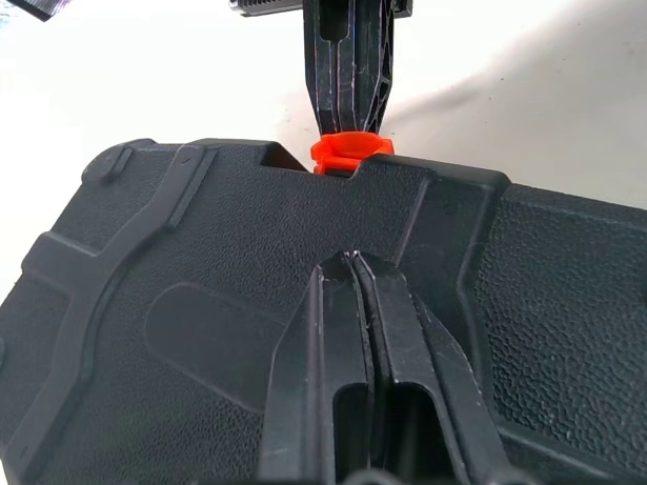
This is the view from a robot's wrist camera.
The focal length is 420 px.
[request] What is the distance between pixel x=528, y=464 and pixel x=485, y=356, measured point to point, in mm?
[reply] 22 mm.
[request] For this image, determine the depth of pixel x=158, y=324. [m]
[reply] 0.12 m.
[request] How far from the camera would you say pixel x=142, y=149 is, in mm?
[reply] 164 mm.
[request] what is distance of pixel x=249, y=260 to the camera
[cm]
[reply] 12 cm.
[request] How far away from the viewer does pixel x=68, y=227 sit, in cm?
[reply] 16 cm.
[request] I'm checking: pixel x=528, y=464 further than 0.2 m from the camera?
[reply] No.
